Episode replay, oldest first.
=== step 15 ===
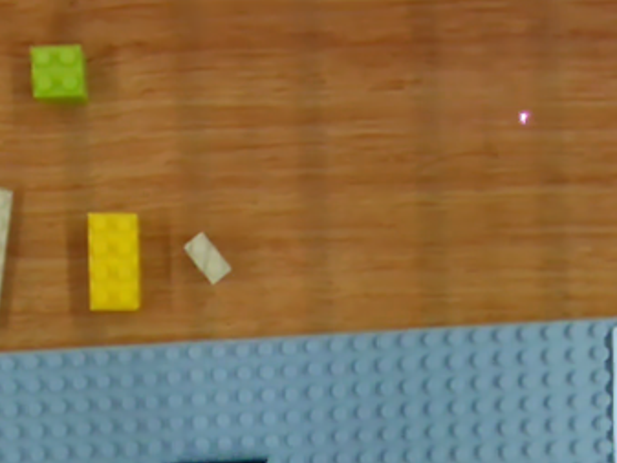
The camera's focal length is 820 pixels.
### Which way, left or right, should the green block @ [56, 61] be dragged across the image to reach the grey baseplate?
right

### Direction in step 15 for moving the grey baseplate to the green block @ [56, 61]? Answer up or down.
up

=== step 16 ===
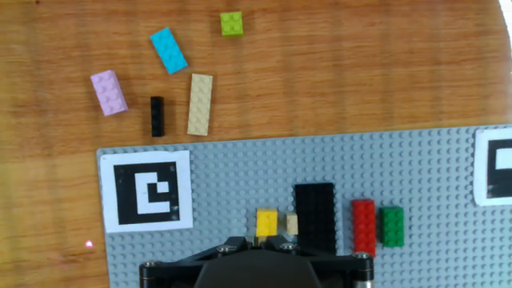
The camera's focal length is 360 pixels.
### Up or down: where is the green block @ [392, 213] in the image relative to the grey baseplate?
down

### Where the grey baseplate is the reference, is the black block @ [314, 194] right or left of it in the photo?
left

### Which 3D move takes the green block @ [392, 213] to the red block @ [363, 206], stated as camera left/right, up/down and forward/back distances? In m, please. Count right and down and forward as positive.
(-0.024, -0.005, -0.001)

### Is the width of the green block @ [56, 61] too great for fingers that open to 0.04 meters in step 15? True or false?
False.

